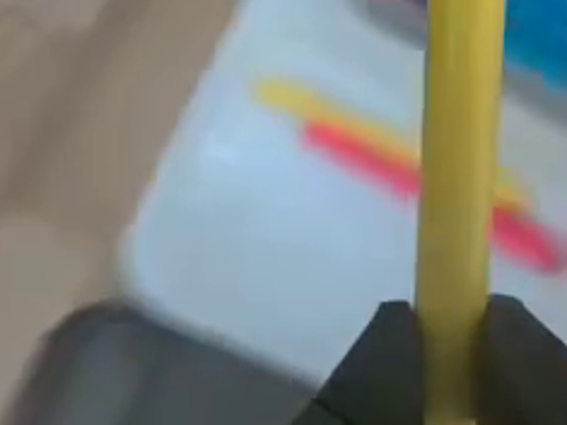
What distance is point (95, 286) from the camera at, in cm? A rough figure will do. Point (95, 286) sits about 35 centimetres away.
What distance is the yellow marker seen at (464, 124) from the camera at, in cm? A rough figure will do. The yellow marker seen at (464, 124) sits about 9 centimetres away.
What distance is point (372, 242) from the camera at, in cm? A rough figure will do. Point (372, 242) sits about 36 centimetres away.
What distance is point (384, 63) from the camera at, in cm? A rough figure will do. Point (384, 63) sits about 34 centimetres away.
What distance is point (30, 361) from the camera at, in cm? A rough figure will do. Point (30, 361) sits about 35 centimetres away.
